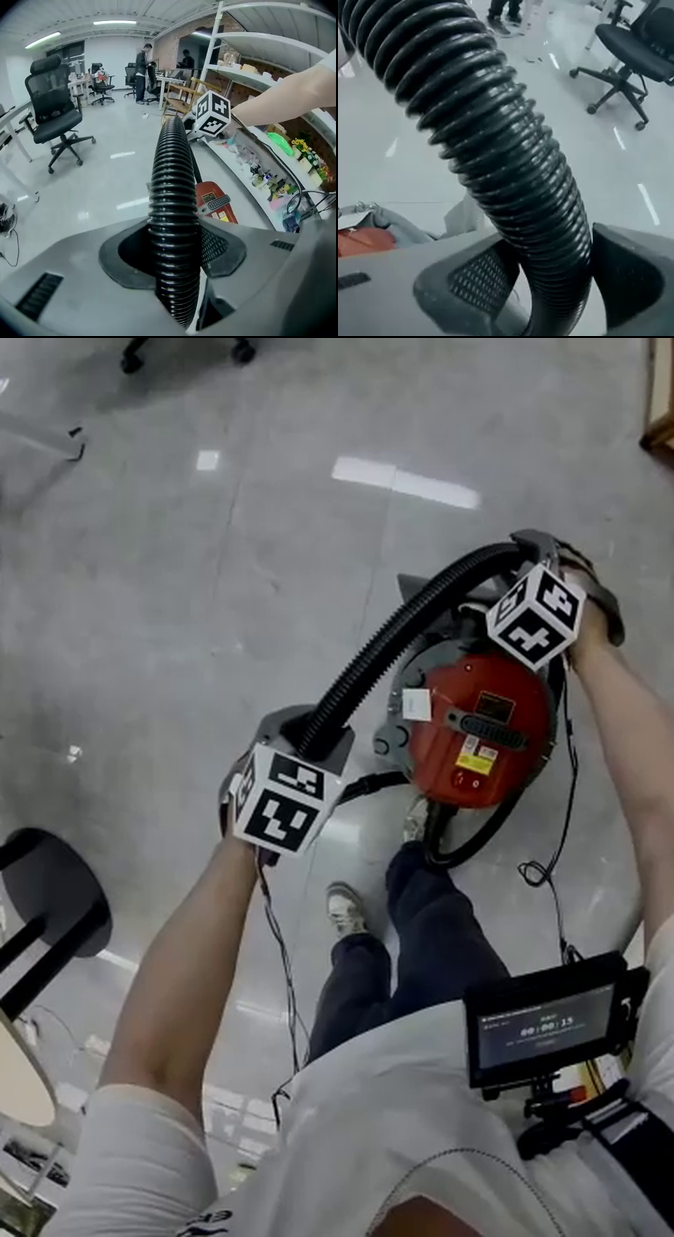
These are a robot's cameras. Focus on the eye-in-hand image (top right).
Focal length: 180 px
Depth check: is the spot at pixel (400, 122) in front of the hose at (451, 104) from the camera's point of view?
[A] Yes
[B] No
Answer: B
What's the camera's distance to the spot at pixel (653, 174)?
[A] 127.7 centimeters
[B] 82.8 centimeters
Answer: B
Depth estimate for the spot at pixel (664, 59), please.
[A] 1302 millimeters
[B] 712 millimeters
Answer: B
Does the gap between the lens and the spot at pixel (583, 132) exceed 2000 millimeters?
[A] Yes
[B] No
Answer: B
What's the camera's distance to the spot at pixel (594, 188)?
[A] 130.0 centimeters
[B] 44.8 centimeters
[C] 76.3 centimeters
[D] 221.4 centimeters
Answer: C
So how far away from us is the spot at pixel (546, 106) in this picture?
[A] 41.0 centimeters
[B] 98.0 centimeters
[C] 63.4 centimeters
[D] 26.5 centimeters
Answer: B
